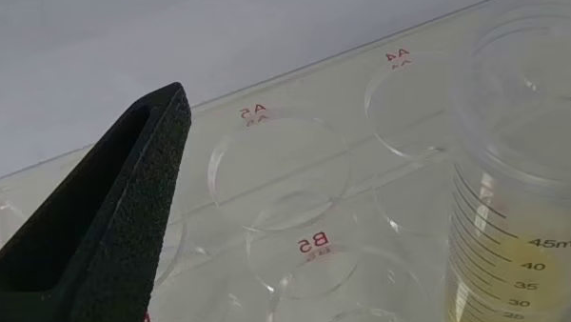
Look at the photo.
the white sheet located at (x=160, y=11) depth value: 0.27 meters.
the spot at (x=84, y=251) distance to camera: 0.08 meters.
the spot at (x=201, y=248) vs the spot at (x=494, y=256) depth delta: 0.11 meters.
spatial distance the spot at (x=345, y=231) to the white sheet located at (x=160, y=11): 0.13 meters.
